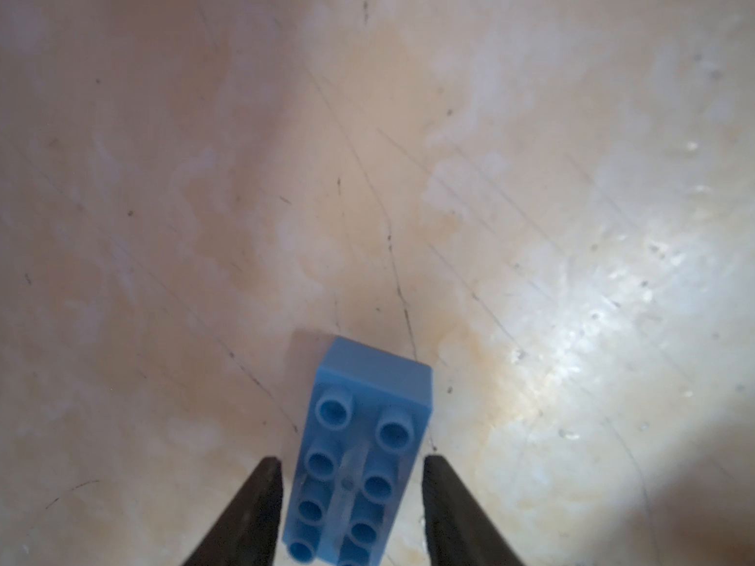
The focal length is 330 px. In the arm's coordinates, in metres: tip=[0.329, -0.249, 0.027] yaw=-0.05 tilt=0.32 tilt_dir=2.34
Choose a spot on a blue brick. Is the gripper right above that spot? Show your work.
Blue brick: at (358, 455)
Going straight down, the gripper lands at: (350, 474)
Offset right in the picture ≈ 0.002 m
Offset up in the picture ≈ 0.010 m
Picture right, in the arm's axes = (cos(yaw), sin(yaw)) = (cos(-0.05), sin(-0.05)) = (0.999, -0.050)
Picture up, in the arm's axes = (-sin(yaw), cos(yaw)) = (0.050, 0.999)
Move = offset right · picture right + offset up · picture up = 0.002 · (0.999, -0.050) + 0.010 · (0.050, 0.999) = (0.002, 0.010) m
Goal = tip + move = (0.329, -0.249) + (0.002, 0.010) = (0.331, -0.239) m
Length of the move = √(0.002² + 0.010²) = 0.010 m
Lined up (within 0.02 m)? 0.010 < 0.02, so yes
